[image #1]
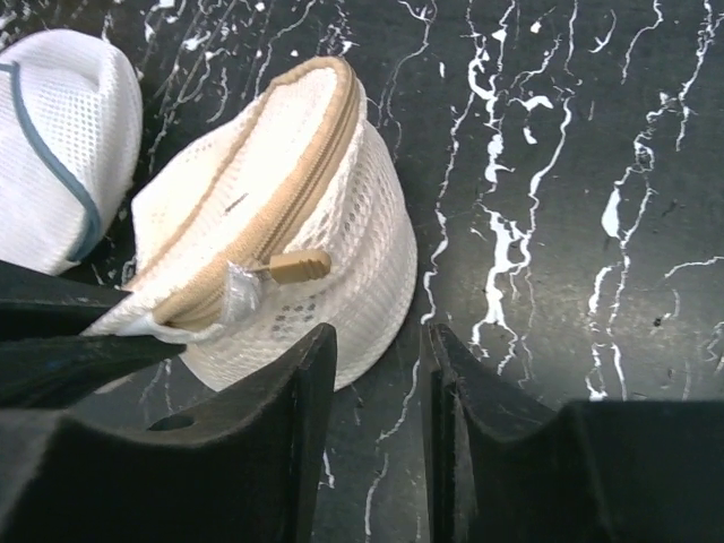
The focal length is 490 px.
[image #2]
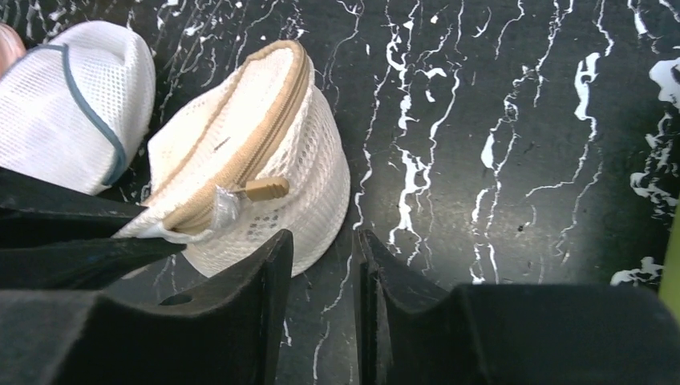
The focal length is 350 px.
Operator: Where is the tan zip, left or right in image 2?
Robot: Left
